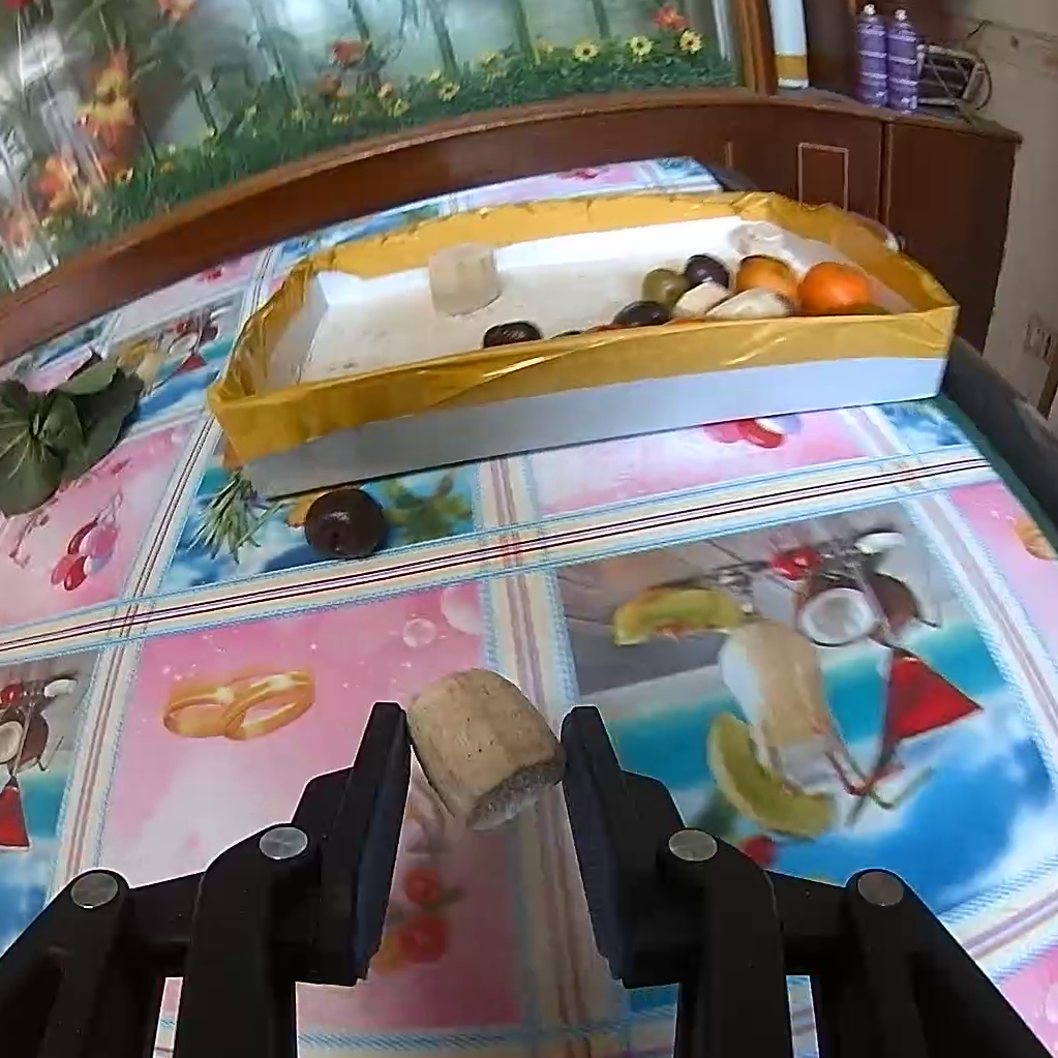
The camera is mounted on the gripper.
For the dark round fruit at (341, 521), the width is 2.8 cm.
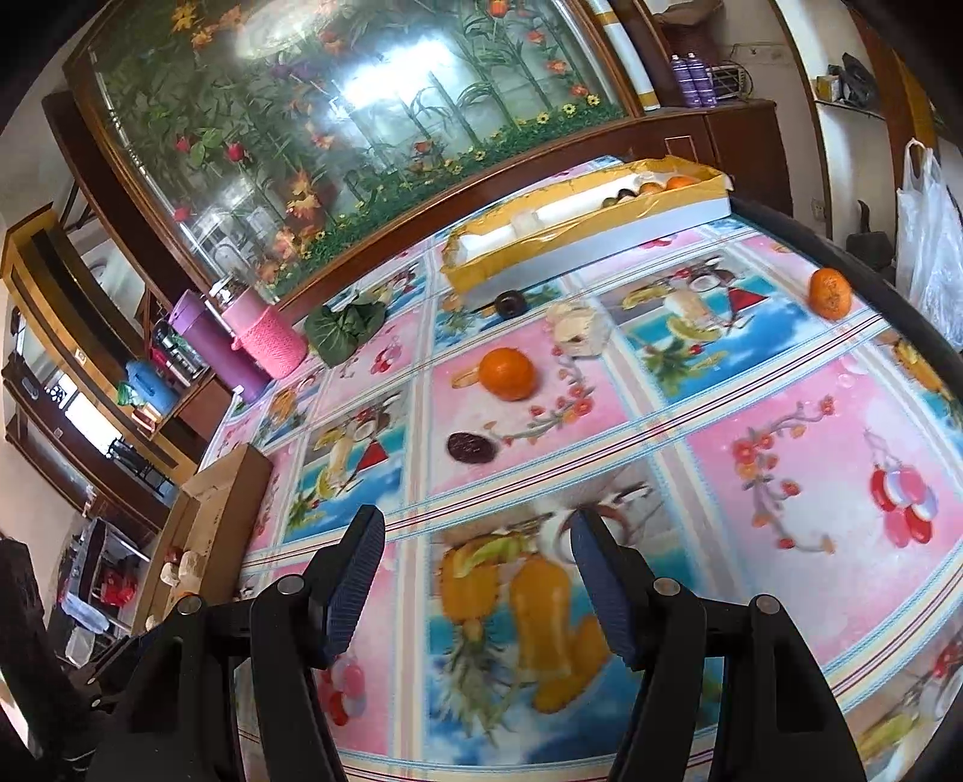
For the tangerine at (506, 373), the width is 3.7 cm.
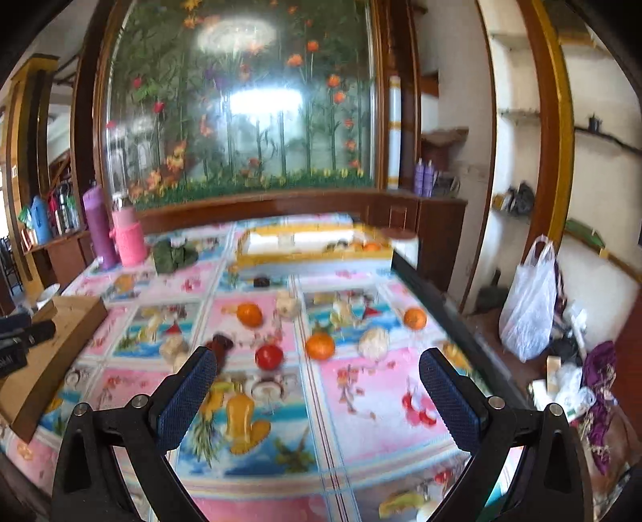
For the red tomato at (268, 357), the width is 3.1 cm.
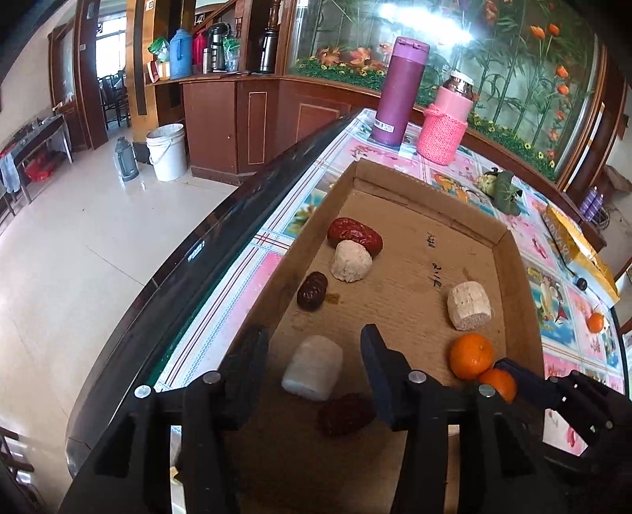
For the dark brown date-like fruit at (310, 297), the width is 1.7 cm.
